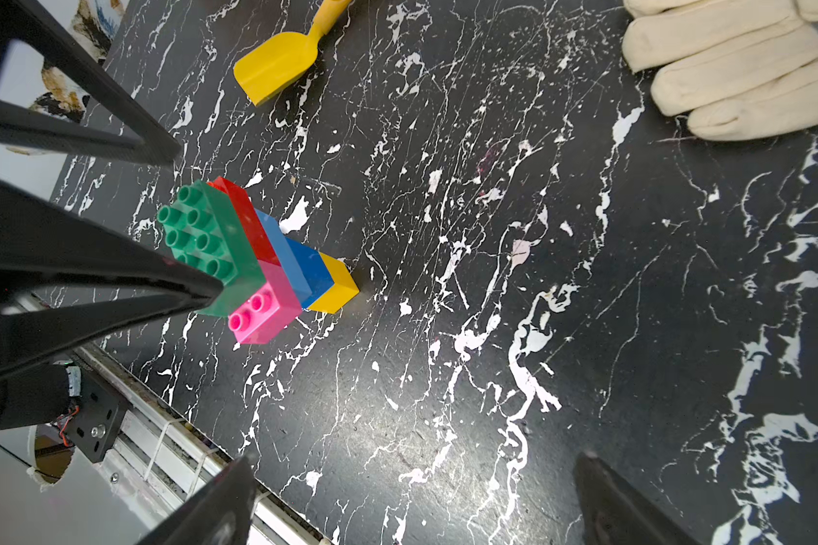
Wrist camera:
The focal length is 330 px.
Prompt: To narrow the gap between the work glove and the pink brick @ (270, 310) by nudging only the pink brick @ (270, 310), which side of the pink brick @ (270, 310) do you touch, left or right, in the camera's view? Answer in JSON.
Response: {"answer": "left"}

Prompt: Swiping the work glove toward the gripper: right or left, from the camera's view? Answer in JSON.
Response: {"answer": "left"}

Prompt: Would the yellow shovel survive a crop that discards everything to the right of the gripper? Answer in JSON.
Response: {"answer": "yes"}

Prompt: In photo terms, if a rope tied to the yellow shovel is pulled leftwards, does the yellow shovel move toward the centre or away from the centre? Answer in JSON.
Response: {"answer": "away from the centre"}

